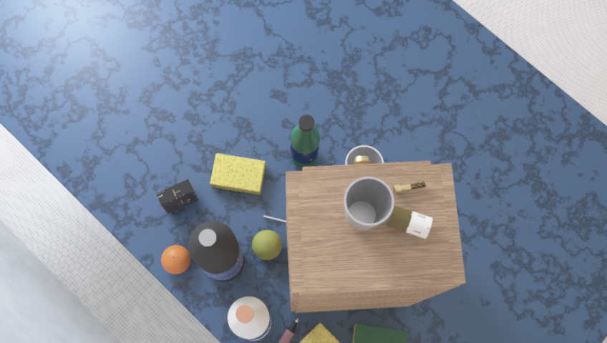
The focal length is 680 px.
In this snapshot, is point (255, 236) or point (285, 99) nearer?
point (255, 236)

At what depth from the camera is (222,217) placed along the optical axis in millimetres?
1484

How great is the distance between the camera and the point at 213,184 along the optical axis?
4.822 feet

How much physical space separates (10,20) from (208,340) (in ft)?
3.633

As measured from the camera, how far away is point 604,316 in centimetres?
144.6

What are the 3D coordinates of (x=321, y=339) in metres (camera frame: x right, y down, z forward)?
(0.036, 0.344, 1.388)

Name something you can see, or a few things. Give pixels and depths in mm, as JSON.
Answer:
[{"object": "bolt", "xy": [408, 187], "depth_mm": 1030}, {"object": "bottle", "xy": [249, 319], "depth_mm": 1135}, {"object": "battery", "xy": [409, 221], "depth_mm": 995}]

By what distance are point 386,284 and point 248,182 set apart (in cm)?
54.6

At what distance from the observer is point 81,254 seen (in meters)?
2.190

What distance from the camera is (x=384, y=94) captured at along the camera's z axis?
1568 mm

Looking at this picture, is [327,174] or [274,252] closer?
[327,174]

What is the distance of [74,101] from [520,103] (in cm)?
102.6

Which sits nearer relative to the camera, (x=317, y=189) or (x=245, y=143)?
(x=317, y=189)

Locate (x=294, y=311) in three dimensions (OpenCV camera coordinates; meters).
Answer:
(-0.019, 0.295, 1.430)

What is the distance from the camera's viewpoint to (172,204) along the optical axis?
1427 mm

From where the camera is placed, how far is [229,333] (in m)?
1.420

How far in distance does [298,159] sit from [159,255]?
14.35 inches

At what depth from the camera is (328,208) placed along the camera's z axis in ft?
3.383
